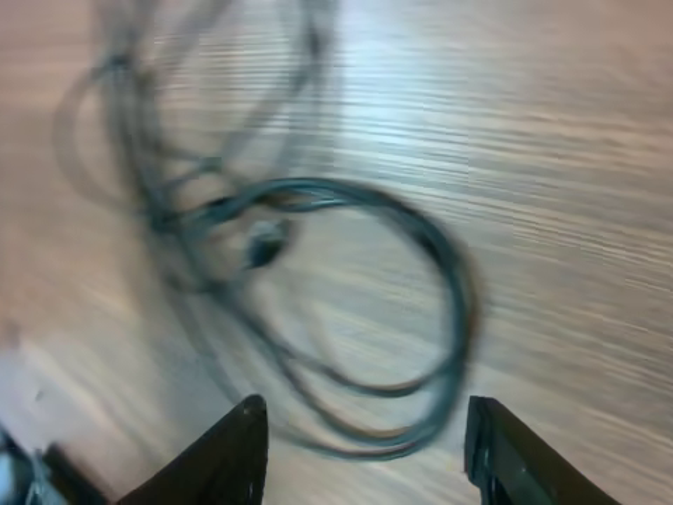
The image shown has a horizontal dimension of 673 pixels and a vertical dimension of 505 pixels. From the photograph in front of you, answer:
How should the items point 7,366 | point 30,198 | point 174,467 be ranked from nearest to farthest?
point 174,467
point 30,198
point 7,366

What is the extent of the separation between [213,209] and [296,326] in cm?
8.4

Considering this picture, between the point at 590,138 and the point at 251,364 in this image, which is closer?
the point at 590,138

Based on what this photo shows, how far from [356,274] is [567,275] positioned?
0.091 metres

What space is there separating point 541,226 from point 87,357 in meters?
0.406

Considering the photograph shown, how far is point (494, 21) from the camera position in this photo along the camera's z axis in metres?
0.150

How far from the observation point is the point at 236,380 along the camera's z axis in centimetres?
28.1

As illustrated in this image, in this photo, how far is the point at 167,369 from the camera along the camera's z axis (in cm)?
33.2

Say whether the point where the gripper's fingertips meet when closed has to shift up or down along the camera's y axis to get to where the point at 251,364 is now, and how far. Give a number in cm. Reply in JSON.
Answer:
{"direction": "down", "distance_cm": 3.0}

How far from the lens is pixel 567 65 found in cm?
13.8

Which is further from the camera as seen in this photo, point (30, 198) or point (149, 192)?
point (30, 198)

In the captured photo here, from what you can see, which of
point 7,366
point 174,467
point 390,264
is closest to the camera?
point 174,467

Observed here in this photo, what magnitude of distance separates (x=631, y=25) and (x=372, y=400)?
0.177 m

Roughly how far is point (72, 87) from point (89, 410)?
0.929 ft

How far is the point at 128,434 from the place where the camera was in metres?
0.394

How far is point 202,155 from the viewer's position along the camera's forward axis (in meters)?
0.264

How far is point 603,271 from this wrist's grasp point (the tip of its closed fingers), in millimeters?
96

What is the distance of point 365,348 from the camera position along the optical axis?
8.33 inches

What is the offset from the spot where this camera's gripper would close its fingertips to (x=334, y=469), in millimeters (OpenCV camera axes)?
(-8, 79, 145)

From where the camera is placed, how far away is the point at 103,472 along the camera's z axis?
17.50 inches

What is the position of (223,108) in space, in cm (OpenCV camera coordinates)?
(-5.9, -7.6, 24.6)

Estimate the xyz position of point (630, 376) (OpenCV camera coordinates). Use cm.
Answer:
(9.6, 4.1, 14.1)

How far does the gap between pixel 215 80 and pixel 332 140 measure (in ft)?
0.286

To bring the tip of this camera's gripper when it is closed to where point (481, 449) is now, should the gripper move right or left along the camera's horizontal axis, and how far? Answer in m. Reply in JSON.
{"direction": "right", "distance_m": 0.021}

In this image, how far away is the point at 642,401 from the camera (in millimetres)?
140

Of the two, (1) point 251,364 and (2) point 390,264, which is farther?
(1) point 251,364

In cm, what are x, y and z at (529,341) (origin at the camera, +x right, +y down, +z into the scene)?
(7.1, 3.3, 16.1)
